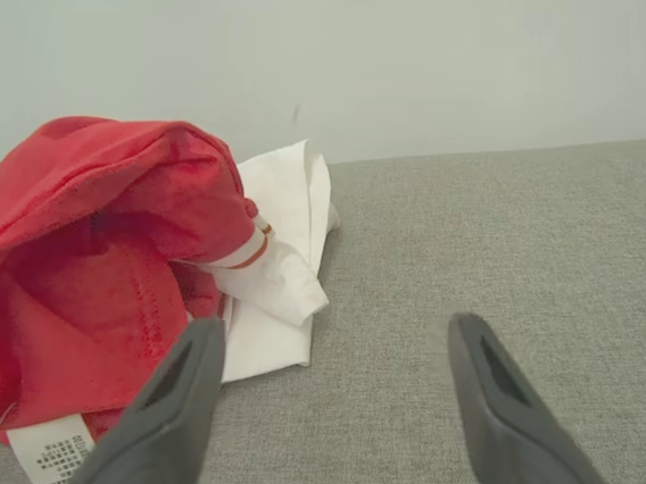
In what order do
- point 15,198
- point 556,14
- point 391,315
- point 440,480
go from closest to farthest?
point 440,480, point 15,198, point 391,315, point 556,14

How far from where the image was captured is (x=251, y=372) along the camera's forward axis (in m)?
0.240

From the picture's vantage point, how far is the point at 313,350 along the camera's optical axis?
0.823 feet

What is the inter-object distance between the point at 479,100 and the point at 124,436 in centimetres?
57.4

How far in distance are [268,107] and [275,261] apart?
1.358 feet

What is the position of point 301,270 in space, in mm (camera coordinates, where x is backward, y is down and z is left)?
(-246, 13, 9)

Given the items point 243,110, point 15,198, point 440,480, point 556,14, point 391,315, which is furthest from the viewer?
point 243,110

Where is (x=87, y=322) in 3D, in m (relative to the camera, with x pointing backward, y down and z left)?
(-0.201, 0.029, 0.083)

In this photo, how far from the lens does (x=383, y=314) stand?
0.267m

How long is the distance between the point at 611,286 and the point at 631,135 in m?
0.394

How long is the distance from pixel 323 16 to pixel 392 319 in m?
0.406

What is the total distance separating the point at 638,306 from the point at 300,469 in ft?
0.565

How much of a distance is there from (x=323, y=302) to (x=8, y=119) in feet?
1.902

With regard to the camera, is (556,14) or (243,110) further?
(243,110)

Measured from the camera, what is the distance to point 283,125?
634mm

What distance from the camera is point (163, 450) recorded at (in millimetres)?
80

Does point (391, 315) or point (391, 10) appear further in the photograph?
point (391, 10)

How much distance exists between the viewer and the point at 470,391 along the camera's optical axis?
0.089 m

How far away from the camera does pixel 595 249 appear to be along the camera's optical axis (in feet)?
0.956

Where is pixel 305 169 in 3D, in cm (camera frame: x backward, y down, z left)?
(-30.1, -3.7, 0.9)

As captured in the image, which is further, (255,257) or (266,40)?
(266,40)

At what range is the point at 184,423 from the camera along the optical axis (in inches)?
3.29

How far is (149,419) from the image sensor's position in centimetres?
8.2
